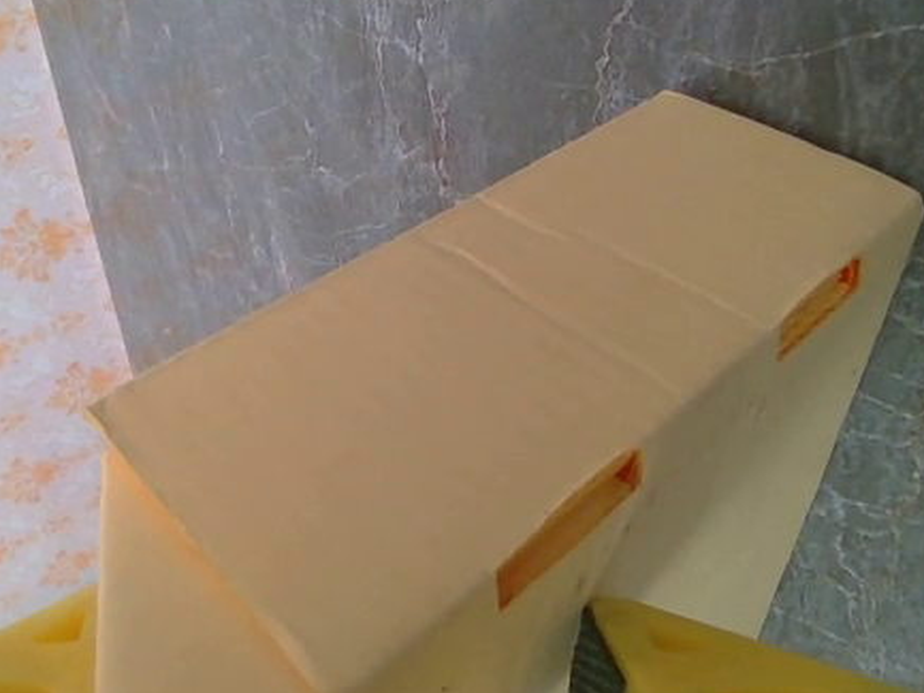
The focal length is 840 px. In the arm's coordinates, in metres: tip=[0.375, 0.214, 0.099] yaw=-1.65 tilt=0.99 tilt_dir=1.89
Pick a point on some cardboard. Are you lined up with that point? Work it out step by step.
Cardboard: pixel (408, 461)
Spot straight below the gripper: (829, 323)
Error right in the picture ≈ -0.001 m
Error up in the picture ≈ 0.029 m (as if seen from straight overhead; perspective puts the point's pixel below the landing spot)
Picture right, in the arm's axes = (cos(yaw), sin(yaw)) = (cos(-1.65), sin(-1.65)) = (-0.079, -0.997)
Picture up, in the arm's axes = (-sin(yaw), cos(yaw)) = (0.997, -0.079)
Move = error right · picture right + error up · picture up = -0.001 · (-0.079, -0.997) + 0.029 · (0.997, -0.079) = (0.029, -0.001) m
New position = tip + move = (0.375, 0.214) + (0.029, -0.001) = (0.404, 0.213) m
Distance to move = √(0.029² + (-0.001)²) = 0.029 m
Lined up (within 0.02 m)? 0.029 ≥ 0.02, so no
